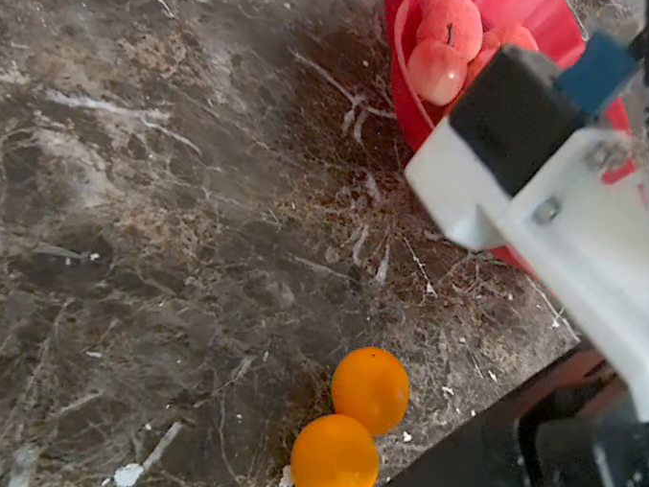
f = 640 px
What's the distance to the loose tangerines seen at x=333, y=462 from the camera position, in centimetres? About 23.0 centimetres.
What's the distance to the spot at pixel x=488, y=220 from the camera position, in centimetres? About 17.1 centimetres.
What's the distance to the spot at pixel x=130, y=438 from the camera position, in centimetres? About 21.4 centimetres.
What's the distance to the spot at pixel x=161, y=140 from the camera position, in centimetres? About 26.4 centimetres.
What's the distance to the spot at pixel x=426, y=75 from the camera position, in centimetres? About 36.5 centimetres.
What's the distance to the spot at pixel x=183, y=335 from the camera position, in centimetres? About 23.9 centimetres.
